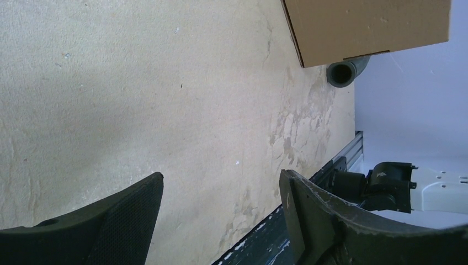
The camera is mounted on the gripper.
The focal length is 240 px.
From fingertips to the box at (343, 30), what's the distance? -> Roughly 11.5 inches.
